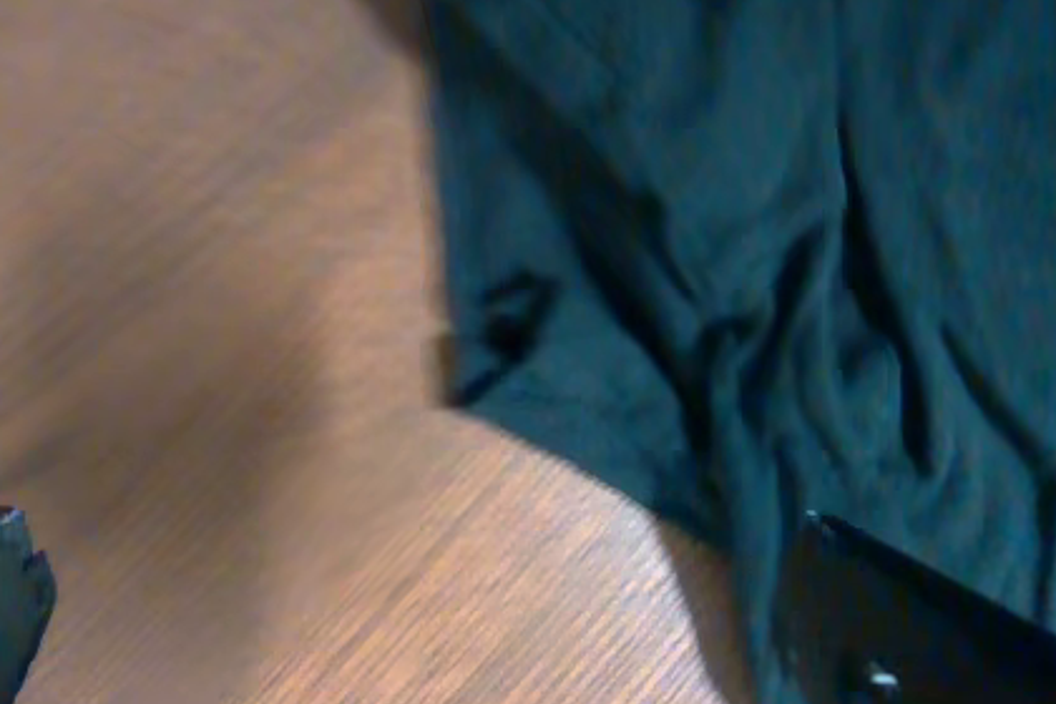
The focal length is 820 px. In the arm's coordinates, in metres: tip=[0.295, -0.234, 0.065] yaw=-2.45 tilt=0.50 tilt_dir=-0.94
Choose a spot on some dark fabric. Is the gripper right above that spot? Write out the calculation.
Dark fabric: at (830, 31)
Where the gripper would land: (402, 450)
Error right in the picture ~ 0.094 m
Error up in the picture ~ 0.091 m
Picture right, in the arm's axes = (cos(yaw), sin(yaw)) = (cos(-2.45), sin(-2.45)) = (-0.770, -0.638)
Picture up, in the arm's axes = (-sin(yaw), cos(yaw)) = (0.638, -0.770)
Move = error right * picture right + error up * picture up = 0.094 * (-0.770, -0.638) + 0.091 * (0.638, -0.770) = (-0.014, -0.130) m
New position = tip + move = (0.295, -0.234) + (-0.014, -0.130) = (0.281, -0.364) m
Length of the move = sqrt((-0.014)**2 + (-0.130)**2) = 0.131 m
Lined up (within 0.02 m)? 0.131 >= 0.02, so no
